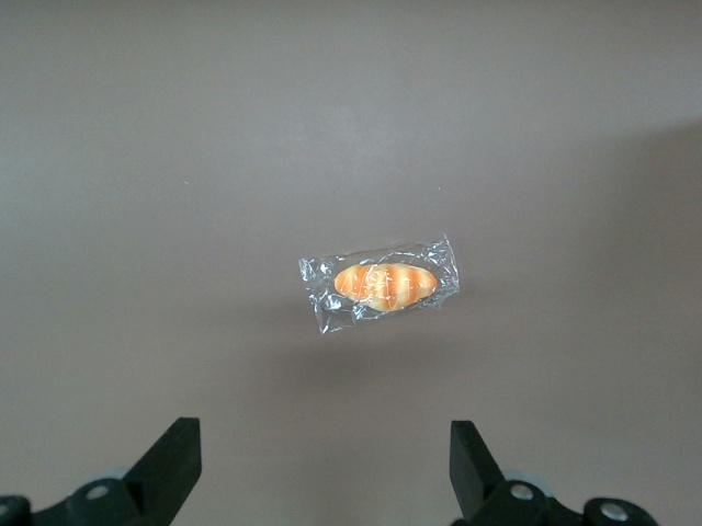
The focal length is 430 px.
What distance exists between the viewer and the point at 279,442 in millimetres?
620

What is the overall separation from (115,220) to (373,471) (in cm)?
50.9

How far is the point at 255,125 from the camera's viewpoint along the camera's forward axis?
0.55 meters

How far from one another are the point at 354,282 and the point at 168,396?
0.32m

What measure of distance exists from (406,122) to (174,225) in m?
0.34

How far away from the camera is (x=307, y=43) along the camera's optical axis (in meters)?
0.54

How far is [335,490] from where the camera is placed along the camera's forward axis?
630 millimetres

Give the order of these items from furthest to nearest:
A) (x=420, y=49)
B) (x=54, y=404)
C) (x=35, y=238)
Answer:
(x=54, y=404) > (x=35, y=238) > (x=420, y=49)

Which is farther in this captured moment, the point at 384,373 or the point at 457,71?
the point at 384,373

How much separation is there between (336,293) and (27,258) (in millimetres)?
428

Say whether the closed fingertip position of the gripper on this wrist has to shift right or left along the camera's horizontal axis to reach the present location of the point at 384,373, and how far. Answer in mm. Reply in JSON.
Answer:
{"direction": "right", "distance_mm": 55}

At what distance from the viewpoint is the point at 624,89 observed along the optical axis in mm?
542

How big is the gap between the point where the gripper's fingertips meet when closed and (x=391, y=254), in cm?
42.1

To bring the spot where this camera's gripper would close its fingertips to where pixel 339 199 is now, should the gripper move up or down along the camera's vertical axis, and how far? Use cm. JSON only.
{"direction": "up", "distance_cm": 14.4}

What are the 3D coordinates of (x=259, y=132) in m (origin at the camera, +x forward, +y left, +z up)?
(0.553, 0.123, 0.179)

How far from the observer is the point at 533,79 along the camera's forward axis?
54.1cm

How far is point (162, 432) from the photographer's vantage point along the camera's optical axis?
2.033 feet

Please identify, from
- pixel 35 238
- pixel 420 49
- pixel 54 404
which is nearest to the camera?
pixel 420 49

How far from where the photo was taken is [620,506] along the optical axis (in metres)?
0.09

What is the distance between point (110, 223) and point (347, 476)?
19.34 inches

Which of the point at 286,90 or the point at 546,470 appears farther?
the point at 546,470

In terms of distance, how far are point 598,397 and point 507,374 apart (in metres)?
0.14

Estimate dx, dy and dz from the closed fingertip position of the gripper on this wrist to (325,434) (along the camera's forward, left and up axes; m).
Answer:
(0.454, 0.030, -0.189)

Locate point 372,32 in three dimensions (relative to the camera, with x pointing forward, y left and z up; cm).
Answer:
(53.3, -2.3, 29.8)

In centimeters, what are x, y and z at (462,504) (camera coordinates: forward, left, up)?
(13.2, -3.4, -7.4)

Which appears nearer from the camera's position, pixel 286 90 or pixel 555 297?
pixel 286 90

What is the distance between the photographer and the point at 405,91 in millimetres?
544
